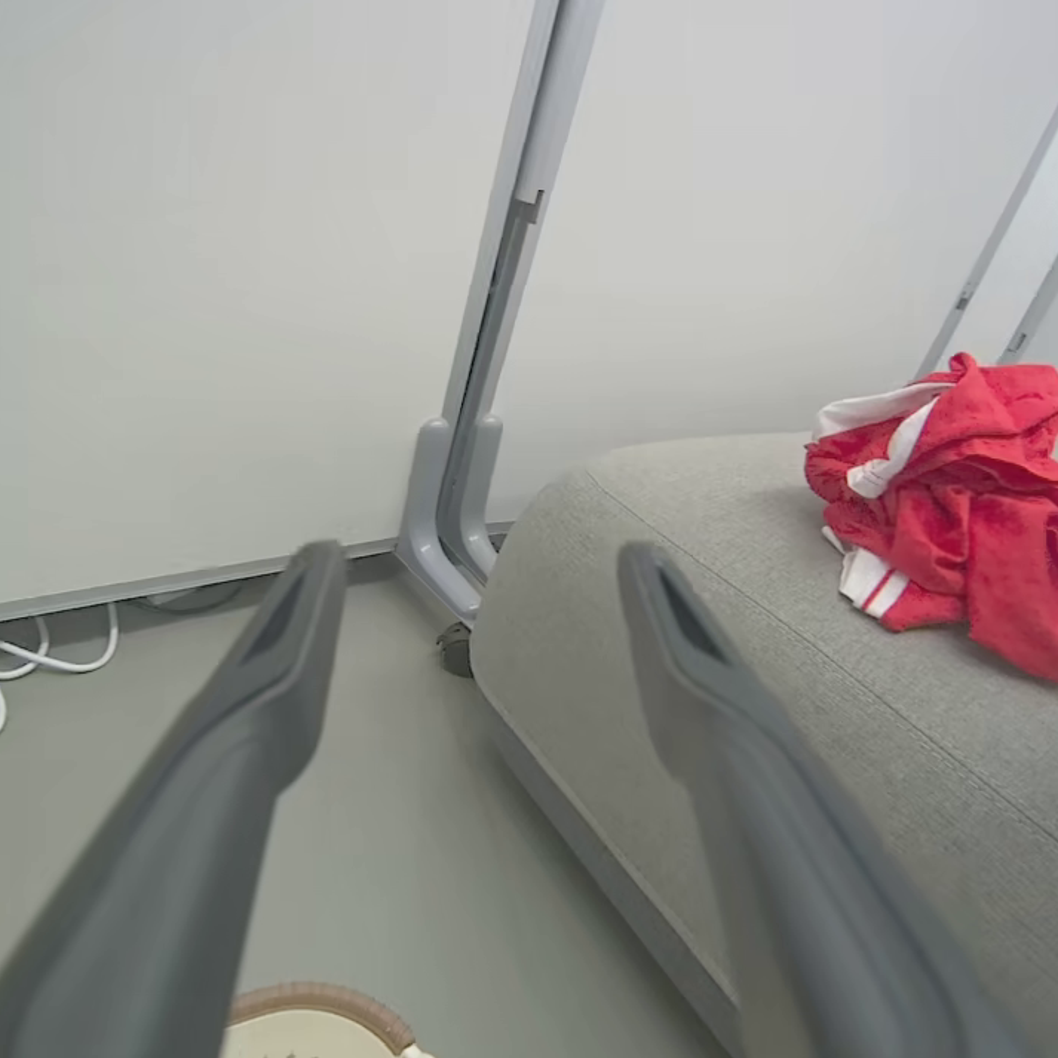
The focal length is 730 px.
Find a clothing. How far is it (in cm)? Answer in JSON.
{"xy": [974, 536], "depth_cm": 42.3}
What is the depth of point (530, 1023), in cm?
53.0
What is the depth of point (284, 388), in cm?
70.8
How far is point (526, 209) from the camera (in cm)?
76.5
